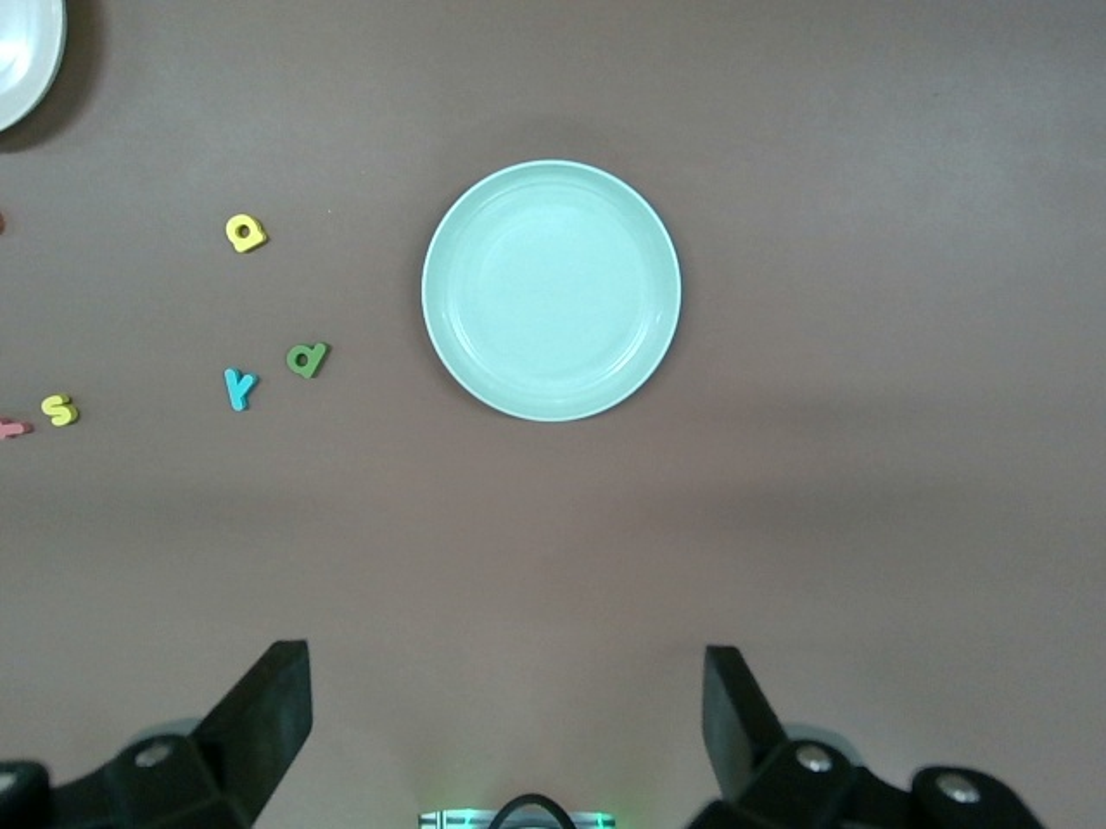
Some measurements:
width of the blue plate near [550, 275] in scene ... 19.8 centimetres
